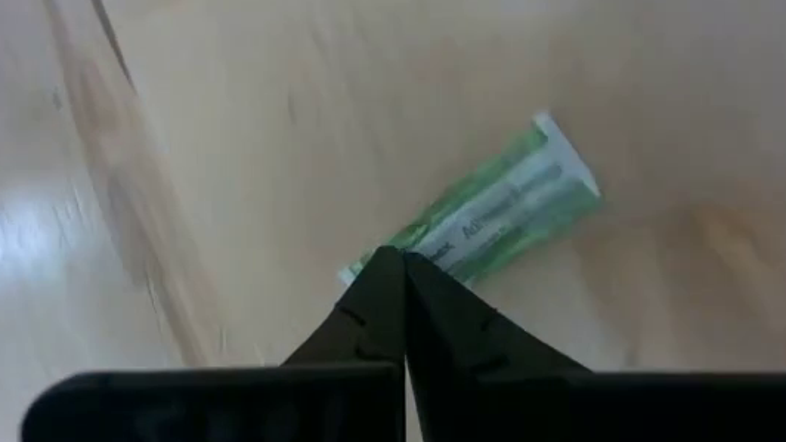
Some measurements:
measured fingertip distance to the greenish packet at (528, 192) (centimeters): 3
